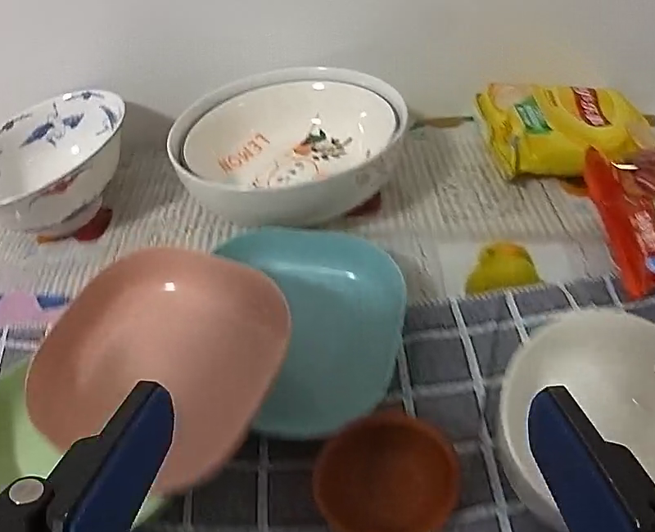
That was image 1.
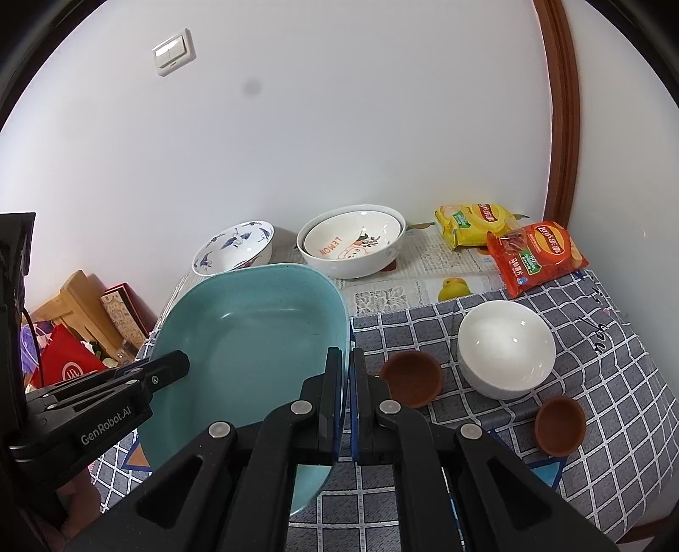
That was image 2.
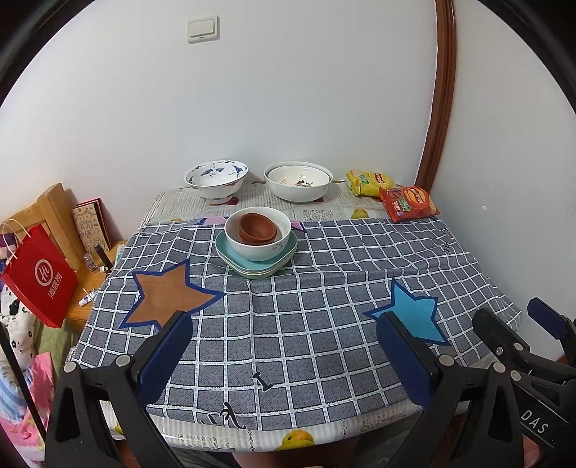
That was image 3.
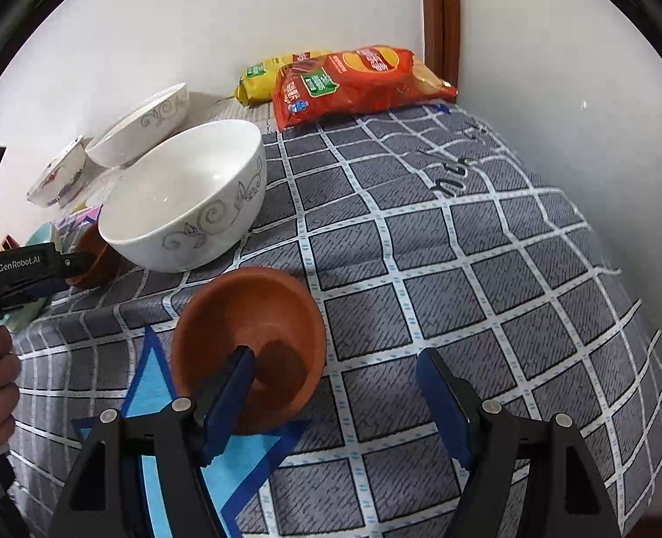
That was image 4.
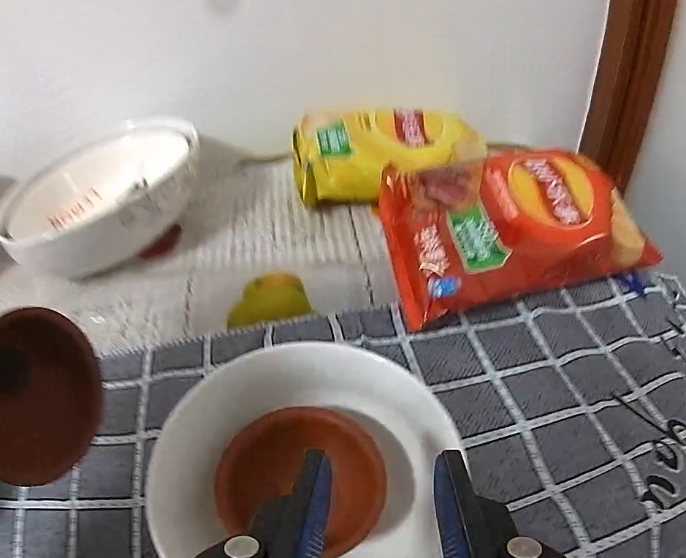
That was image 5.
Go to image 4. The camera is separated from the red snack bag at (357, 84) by 23.0 centimetres.
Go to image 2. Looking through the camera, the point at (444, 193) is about 52.3 centimetres away.
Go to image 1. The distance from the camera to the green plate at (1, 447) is 26.8 centimetres.
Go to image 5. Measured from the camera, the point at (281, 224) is 36.5 centimetres away.
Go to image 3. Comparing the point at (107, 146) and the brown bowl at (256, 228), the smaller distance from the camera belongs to the brown bowl at (256, 228).
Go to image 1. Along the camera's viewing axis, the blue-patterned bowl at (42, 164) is 46.9 centimetres out.
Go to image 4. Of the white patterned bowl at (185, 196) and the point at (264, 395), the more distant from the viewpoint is the white patterned bowl at (185, 196).
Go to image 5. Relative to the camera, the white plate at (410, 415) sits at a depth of 17.7 centimetres.
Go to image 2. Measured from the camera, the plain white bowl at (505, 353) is 27.4 centimetres away.
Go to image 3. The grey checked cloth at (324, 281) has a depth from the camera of 38.3 centimetres.
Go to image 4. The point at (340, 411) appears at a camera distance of 10.6 centimetres.
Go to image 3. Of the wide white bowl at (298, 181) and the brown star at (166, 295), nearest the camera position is the brown star.
